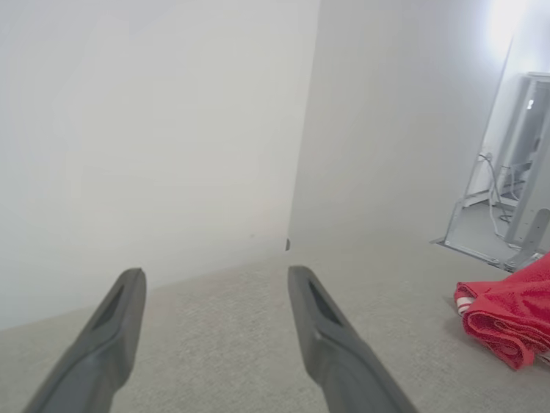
Q: What's the camera's distance to the spot at pixel x=0, y=323? No need to be exact. Write numbers in words.
A: Forty-three centimetres
Q: What's the camera's distance to the spot at pixel x=10, y=242? No need to be exact. Write numbers in words.
A: Forty-two centimetres
Q: What's the camera's distance to the spot at pixel x=373, y=149? No need to be exact. Write numbers in words.
A: Ninety-five centimetres
Q: What's the camera's distance to the spot at pixel x=144, y=152? No need to be exact. Write numbers in words.
A: Fifty-two centimetres
